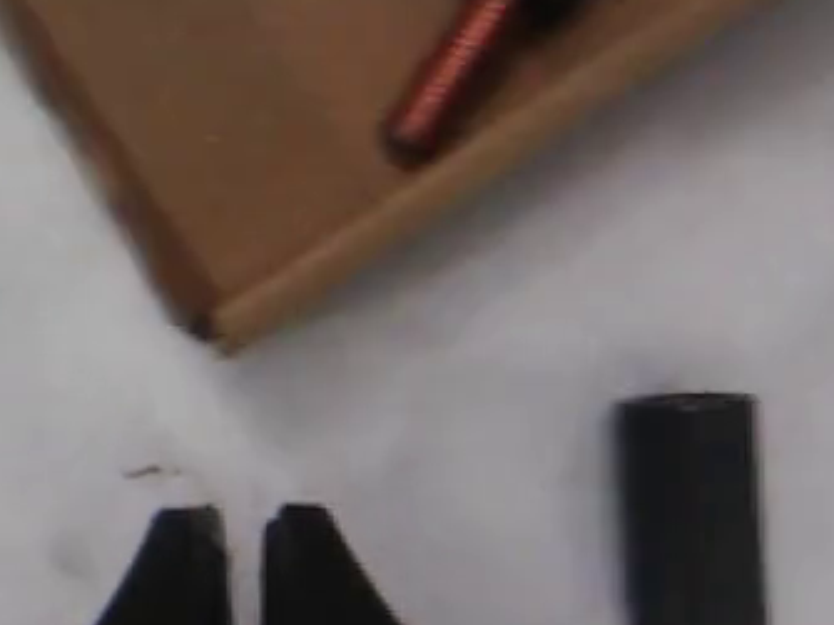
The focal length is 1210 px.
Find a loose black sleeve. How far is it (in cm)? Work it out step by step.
Pixel: (693, 524)
Endpoints: (617, 533), (764, 524)
Span in the image = sqrt((764 - 617)^2 + (533 - 524)^2) = 147 px
Real span ≈ 2.0 cm
Depth = focal length * real span / span in the image = 1210 * 2.0 / 147 = 16.5 cm
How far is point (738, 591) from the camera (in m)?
0.16
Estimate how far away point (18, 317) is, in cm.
18.2
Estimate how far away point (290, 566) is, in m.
0.10
